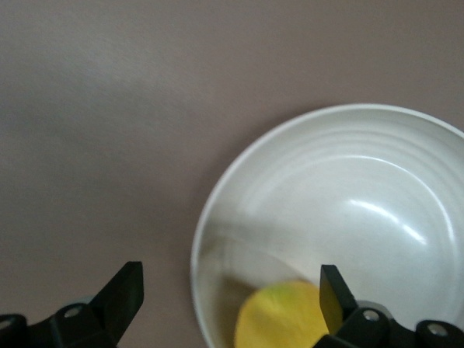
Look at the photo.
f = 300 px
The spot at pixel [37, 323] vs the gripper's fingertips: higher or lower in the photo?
Lower.
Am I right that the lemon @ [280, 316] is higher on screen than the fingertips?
No.
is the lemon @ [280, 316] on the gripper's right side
Yes.
